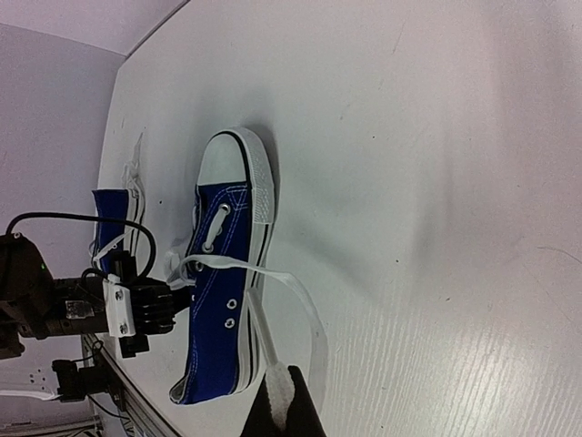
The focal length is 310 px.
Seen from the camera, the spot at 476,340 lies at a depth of 15.3 cm.
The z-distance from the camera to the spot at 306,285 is 24.1 cm.
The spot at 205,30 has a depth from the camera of 38.5 cm.
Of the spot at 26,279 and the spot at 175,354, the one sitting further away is the spot at 175,354.
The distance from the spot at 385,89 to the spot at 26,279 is 29.5 cm.
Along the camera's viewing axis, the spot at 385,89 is 20.3 cm out.
